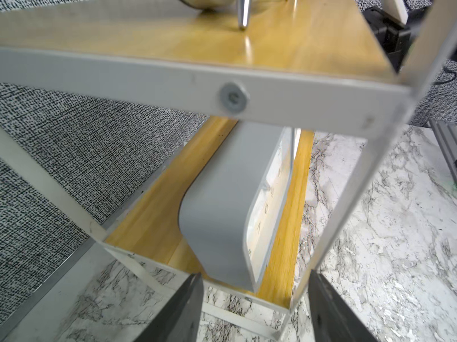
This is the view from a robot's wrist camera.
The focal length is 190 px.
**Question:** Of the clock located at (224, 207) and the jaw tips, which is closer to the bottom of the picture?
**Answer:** the jaw tips

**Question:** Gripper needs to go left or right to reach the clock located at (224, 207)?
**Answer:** left

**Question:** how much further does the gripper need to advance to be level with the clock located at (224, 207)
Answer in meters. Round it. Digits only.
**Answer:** 0.02

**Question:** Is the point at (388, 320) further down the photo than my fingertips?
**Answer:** yes

